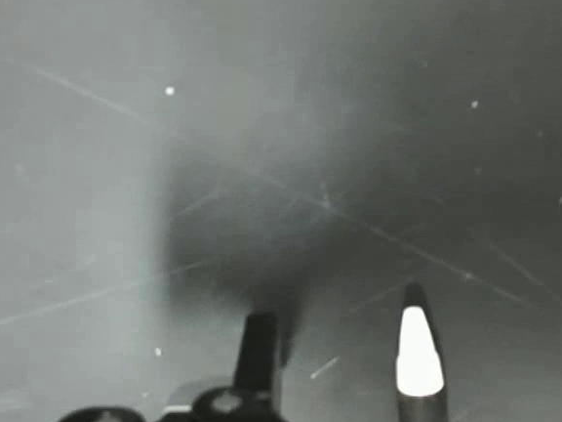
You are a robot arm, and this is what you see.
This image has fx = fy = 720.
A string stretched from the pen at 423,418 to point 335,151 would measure 6.9 cm.
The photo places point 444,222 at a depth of 16.0 cm.
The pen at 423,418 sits 17.0 cm from the camera.
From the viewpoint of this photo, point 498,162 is 15.6 cm away.
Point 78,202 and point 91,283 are 1.9 cm apart.
